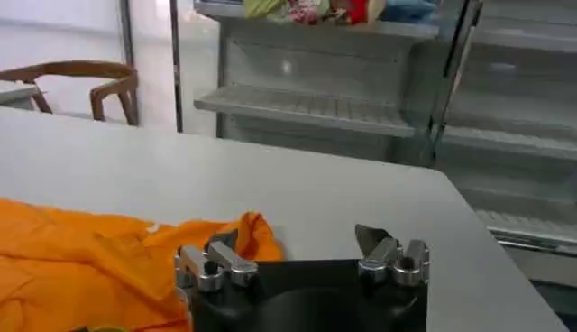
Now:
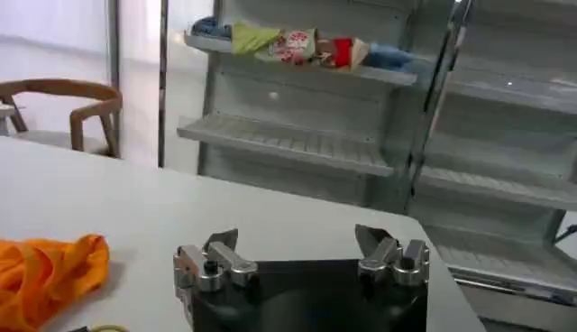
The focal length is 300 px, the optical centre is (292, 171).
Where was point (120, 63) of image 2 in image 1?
[133, 41]
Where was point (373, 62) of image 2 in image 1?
[392, 15]
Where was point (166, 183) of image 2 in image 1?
[187, 146]
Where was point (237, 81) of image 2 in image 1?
[250, 49]
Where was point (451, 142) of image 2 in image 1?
[476, 98]
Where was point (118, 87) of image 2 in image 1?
[133, 65]
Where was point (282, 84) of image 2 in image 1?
[296, 49]
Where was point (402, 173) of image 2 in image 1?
[424, 135]
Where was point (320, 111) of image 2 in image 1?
[337, 75]
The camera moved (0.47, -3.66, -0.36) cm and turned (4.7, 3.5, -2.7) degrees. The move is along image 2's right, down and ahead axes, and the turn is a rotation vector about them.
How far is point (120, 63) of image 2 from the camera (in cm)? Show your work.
Match in image 1: (133, 41)
Lens distortion: small
With the camera's turn undone = (133, 41) rotated by (-4.7, -3.5, 2.7) degrees = (120, 58)
Disparity in y = 58 - 63 = -5 px, too small to triangulate
Depth by eye ~ 179.1 cm
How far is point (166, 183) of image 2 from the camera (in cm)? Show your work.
Match in image 1: (187, 146)
Lens distortion: small
With the camera's turn undone = (187, 146) rotated by (-4.7, -3.5, 2.7) degrees = (167, 165)
Disparity in y = 165 - 183 = -18 px
Pixels from centre = 165 - 171 = -6 px
Depth = (focal length * move down - pixels from centre * move ahead) / disparity = (300 * (-3.66) - (-6) * (-0.36)) / (-18) = (-1098 - 2.16) / (-18) = -1100.16 / (-18) = 61.1 cm
